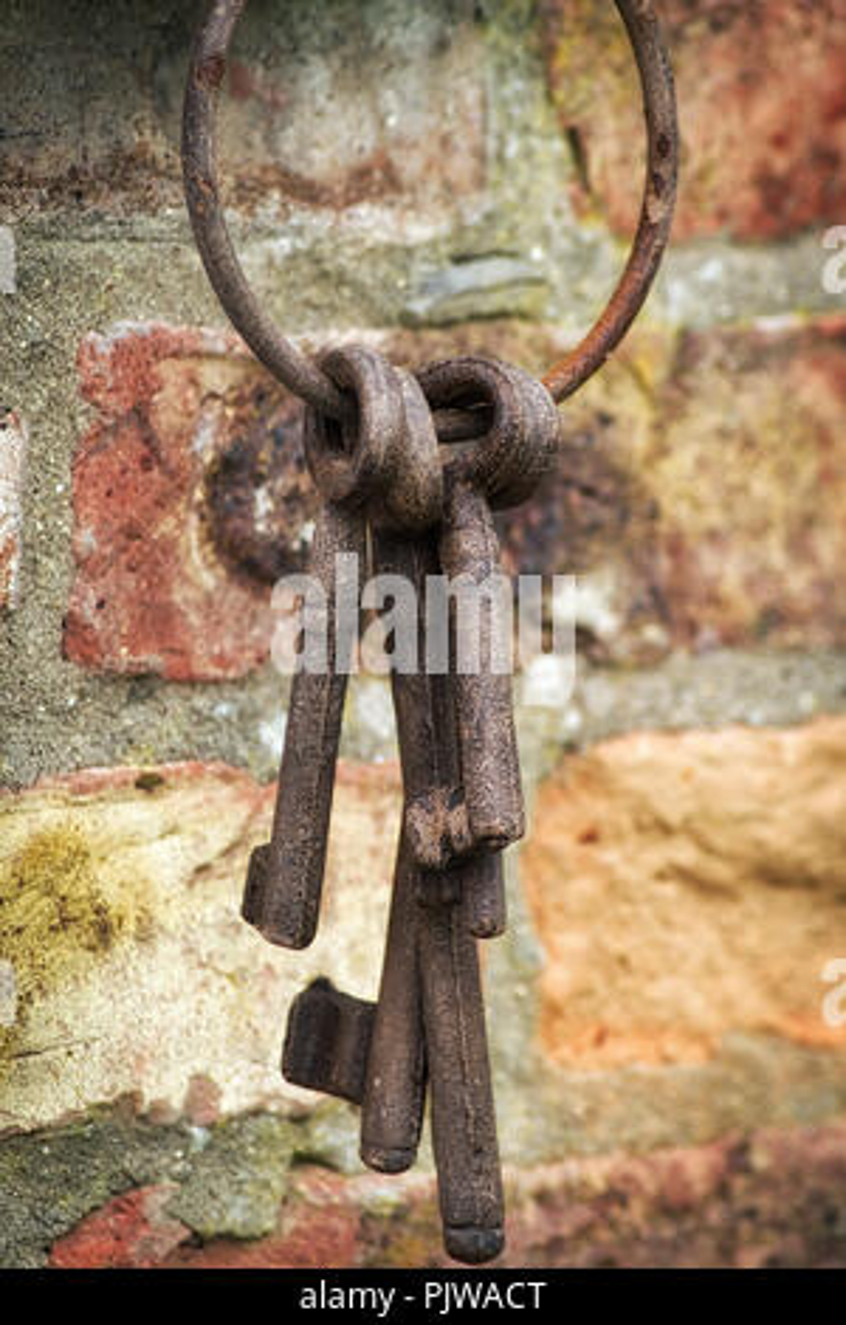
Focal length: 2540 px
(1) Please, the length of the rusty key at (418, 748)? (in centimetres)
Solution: ~14.0 cm
